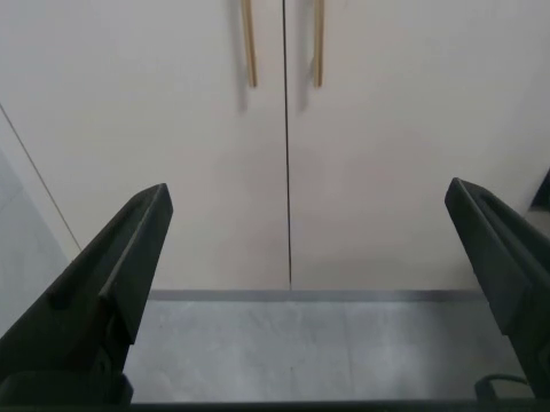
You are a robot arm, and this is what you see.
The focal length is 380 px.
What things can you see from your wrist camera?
I can see two pale doors, two gold-coloured handles, a grey floor, my dark gripper fingers, a thin dark loop at the lower right and part of a dark object at the right edge.
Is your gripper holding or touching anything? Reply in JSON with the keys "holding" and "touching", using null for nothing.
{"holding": null, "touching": null}
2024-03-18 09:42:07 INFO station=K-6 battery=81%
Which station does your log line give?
Station K-6
Does the camera see the cabinet doors at (147,137) at a greater distance than the point at (284,39)? Answer in JSON.
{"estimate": true}
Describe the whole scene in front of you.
I'm facing a pair of closed, pale doors with slim gold-coloured vertical handles near the top of the view. Below them is a grey floor, and my two dark gripper fingers reach in from the left and right. A dark shape is partly visible at the right edge, and a thin dark cable or loop shows near the lower right corner.
